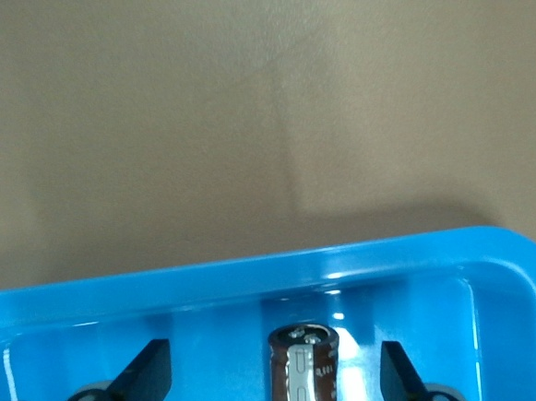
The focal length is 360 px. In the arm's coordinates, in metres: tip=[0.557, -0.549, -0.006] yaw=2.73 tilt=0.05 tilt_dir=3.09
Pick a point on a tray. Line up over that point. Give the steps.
Tray: at (387, 258)
Where the gripper would land: (275, 360)
Error right in the image ≈ 0.043 m
Error up in the image ≈ 0.051 m
Image right, in the arm's axes = (cos(yaw), sin(yaw)) = (cos(2.73), sin(2.73)) = (-0.916, 0.400)
Image up, in the arm's axes = (-sin(yaw), cos(yaw)) = (-0.400, -0.916)
Move = error right * image right + error up * image up = 0.043 * (-0.916, 0.400) + 0.051 * (-0.400, -0.916) = (-0.060, -0.030) m
New position = tip + move = (0.557, -0.549) + (-0.060, -0.030) = (0.497, -0.579) m
Distance to move = sqrt((-0.060)^2 + (-0.030)^2) = 0.067 m
Lined up before the move (within 0.02 m)? 0.067 >= 0.02, so no
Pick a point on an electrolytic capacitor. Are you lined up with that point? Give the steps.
Electrolytic capacitor: at (303, 382)
Where the gripper would land: (275, 360)
Error right in the image ≈ 0.011 m
Error up in the image ≈ 0.005 m (measured in the arm's xy plane; from this camera angle, the point appears below the landing spot)
Image right, in the arm's axes = (cos(yaw), sin(yaw)) = (cos(2.73), sin(2.73)) = (-0.916, 0.400)
Image up, in the arm's axes = (-sin(yaw), cos(yaw)) = (-0.400, -0.916)
Move = error right * image right + error up * image up = 0.011 * (-0.916, 0.400) + 0.005 * (-0.400, -0.916) = (-0.012, 0.000) m
New position = tip + move = (0.557, -0.549) + (-0.012, 0.000) = (0.545, -0.549) m
Distance to move = sqrt((-0.012)^2 + 0.000^2) = 0.012 m
Lined up (within 0.02 m)? 0.012 < 0.02, so yes
